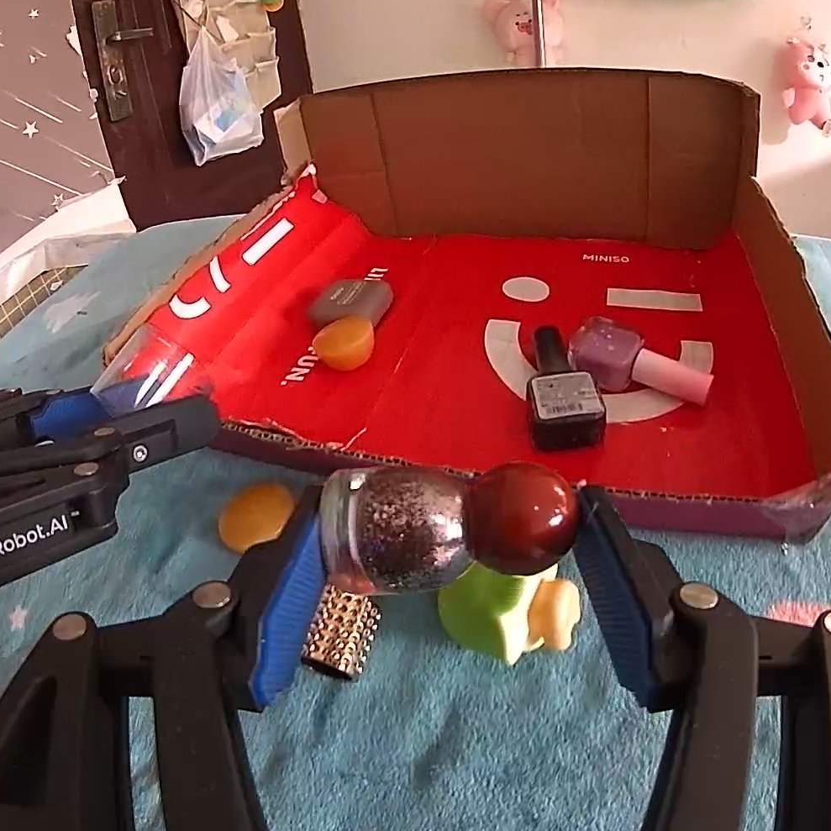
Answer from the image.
<question>From the camera, how far is the dark red ball cap at column 523, row 516?</question>
<answer>10.2 cm</answer>
<question>From the camera, how far is the pink nail polish bottle at column 612, row 353?</question>
<answer>25.5 cm</answer>
<question>Would you say the dark red ball cap at column 523, row 516 is wider than 5 cm? Reply YES or NO.</question>
<answer>NO</answer>
